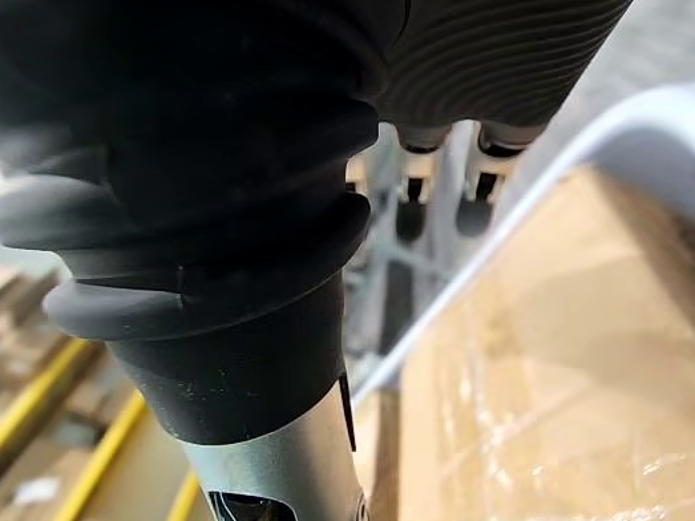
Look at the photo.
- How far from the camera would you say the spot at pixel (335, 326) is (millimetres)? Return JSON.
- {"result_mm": 71}
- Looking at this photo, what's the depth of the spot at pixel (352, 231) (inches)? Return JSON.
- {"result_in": 2.6}
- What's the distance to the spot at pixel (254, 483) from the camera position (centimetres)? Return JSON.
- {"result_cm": 7.2}
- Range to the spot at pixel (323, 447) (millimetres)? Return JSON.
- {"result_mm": 74}
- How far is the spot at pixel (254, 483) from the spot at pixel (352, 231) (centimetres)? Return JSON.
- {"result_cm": 4.8}
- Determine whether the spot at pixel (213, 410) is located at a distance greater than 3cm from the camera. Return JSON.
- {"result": true}
